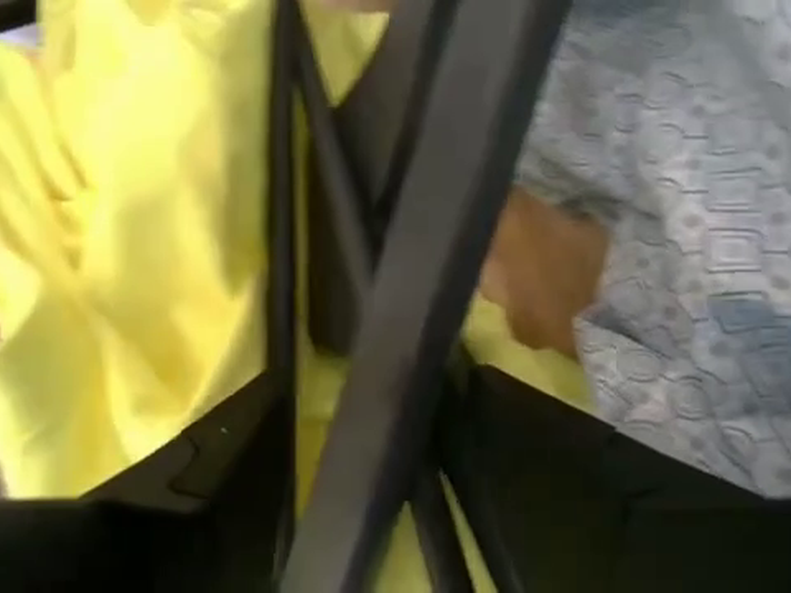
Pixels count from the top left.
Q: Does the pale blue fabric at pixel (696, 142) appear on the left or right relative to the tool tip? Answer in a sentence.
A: The side of the gripper that the pale blue fabric at pixel (696, 142) is on is the right.
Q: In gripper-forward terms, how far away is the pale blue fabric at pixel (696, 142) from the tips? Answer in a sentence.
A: Ignoring sideways offset, the pale blue fabric at pixel (696, 142) is ahead of the fingertips along the gripper's axis by 2.5 cm.
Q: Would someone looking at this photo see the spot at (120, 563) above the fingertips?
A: No.
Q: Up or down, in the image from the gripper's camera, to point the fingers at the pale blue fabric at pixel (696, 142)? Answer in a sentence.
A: Aiming the end effector at the pale blue fabric at pixel (696, 142) requires, in the camera image, a move up.
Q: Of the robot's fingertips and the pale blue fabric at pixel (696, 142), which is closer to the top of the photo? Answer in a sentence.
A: The pale blue fabric at pixel (696, 142) is nearer the top of the photo than the robot's fingertips.
